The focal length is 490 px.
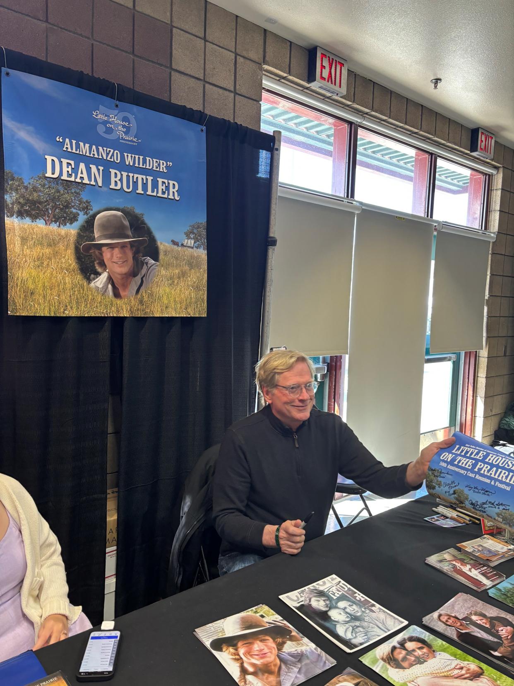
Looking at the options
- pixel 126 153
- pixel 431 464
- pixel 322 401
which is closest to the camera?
pixel 431 464

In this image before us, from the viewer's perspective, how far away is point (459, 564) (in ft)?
4.52

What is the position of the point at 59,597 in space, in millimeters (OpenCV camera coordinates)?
(-562, 723, 1406)

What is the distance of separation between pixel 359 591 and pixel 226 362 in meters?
1.31

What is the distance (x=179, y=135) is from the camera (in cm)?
215

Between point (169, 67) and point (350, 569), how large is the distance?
7.17 feet

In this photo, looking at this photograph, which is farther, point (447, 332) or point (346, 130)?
point (447, 332)

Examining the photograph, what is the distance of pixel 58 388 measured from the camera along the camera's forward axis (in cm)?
193

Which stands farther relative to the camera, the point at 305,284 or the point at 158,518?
the point at 305,284

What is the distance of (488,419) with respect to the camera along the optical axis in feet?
14.3

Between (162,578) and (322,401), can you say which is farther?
(322,401)

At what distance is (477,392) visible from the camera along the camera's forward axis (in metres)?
4.30

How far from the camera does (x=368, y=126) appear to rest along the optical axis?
10.8ft

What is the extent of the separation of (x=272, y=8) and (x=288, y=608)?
2.54 meters

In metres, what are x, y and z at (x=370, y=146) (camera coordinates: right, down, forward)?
(0.79, -1.37, 3.44)

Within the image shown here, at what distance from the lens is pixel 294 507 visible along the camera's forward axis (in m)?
1.71

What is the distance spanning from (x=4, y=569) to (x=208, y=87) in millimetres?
2190

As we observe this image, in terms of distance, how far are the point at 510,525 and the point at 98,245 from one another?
67.9 inches

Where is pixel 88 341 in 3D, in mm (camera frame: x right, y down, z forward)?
(-683, -8, 2006)

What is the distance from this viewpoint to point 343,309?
3.19 m

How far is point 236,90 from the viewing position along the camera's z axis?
252cm

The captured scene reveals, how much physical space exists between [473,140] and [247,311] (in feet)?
8.94

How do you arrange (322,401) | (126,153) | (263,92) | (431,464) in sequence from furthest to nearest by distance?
1. (322,401)
2. (263,92)
3. (126,153)
4. (431,464)
